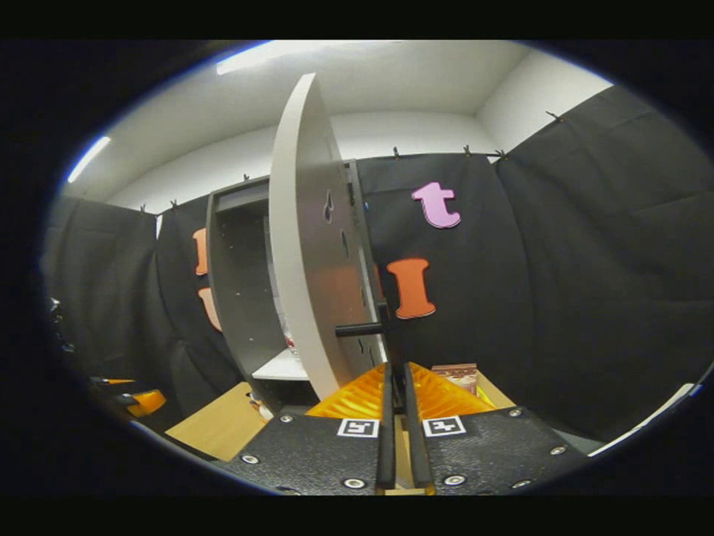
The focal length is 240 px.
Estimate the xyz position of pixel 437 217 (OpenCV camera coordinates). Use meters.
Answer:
(0.378, -0.275, 1.055)

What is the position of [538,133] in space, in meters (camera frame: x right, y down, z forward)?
(0.868, -0.792, 0.731)

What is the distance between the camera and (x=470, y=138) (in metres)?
1.69

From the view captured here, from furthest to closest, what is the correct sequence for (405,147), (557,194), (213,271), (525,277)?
(405,147) > (525,277) > (557,194) > (213,271)

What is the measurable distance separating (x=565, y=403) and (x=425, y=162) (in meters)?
1.65

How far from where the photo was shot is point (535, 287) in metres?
0.93

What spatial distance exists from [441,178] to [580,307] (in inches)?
39.40

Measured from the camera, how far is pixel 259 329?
0.74 metres

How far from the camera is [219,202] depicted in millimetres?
582

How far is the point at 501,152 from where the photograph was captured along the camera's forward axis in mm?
1095

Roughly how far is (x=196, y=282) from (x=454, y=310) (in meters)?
1.42

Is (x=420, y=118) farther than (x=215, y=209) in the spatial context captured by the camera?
Yes

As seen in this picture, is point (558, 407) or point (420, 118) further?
point (420, 118)

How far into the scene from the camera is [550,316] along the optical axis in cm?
83.0

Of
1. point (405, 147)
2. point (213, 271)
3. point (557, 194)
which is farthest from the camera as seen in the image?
point (405, 147)

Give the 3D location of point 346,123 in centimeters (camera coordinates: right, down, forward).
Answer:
(-14.5, -147.3, 176.2)

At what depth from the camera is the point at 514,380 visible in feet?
2.98

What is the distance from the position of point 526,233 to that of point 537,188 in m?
0.28

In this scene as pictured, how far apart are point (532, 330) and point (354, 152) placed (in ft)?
6.18

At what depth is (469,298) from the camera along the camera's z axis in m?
1.00

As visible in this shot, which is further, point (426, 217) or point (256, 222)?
point (426, 217)

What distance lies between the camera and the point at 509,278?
981 millimetres

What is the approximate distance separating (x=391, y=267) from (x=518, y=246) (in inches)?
26.68
